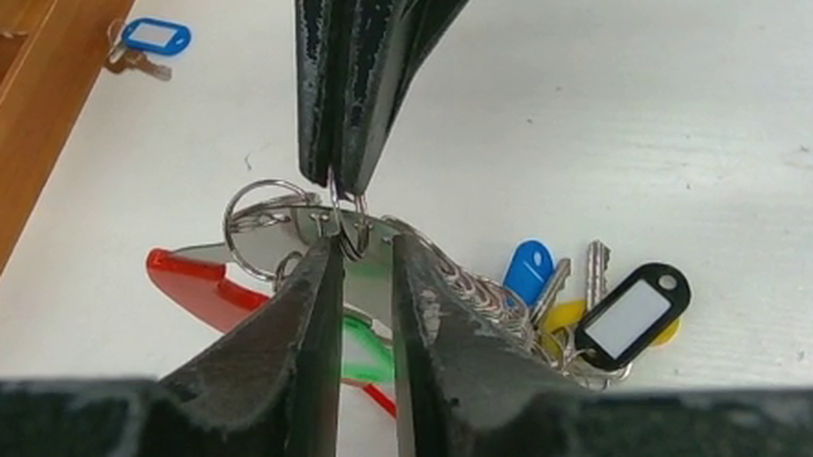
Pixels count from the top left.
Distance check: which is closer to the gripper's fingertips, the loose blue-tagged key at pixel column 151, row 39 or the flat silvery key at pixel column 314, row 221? the flat silvery key
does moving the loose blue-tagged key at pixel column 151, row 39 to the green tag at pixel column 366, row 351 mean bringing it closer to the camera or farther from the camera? closer
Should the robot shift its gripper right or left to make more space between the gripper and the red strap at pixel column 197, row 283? right
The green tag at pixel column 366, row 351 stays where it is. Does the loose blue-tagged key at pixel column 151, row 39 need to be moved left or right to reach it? right
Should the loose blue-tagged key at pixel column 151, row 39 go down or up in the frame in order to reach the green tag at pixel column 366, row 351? down
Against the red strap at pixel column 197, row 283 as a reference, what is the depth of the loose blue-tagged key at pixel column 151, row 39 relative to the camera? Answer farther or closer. farther
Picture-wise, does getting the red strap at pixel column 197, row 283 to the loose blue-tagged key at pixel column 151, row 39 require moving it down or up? up
